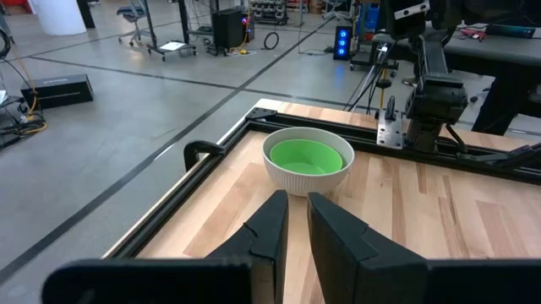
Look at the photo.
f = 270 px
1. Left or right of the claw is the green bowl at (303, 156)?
Right
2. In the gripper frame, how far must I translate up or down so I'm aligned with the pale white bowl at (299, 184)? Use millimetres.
Down 123 mm
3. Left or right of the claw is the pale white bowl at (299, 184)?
Right
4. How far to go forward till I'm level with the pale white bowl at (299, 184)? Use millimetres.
267 mm
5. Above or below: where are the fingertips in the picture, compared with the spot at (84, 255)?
Above
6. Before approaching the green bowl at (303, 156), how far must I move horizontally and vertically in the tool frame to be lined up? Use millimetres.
Right 44 mm, down 121 mm
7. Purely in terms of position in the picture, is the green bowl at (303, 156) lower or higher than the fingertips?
Higher
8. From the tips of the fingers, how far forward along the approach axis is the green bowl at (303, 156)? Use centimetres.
38.0 cm
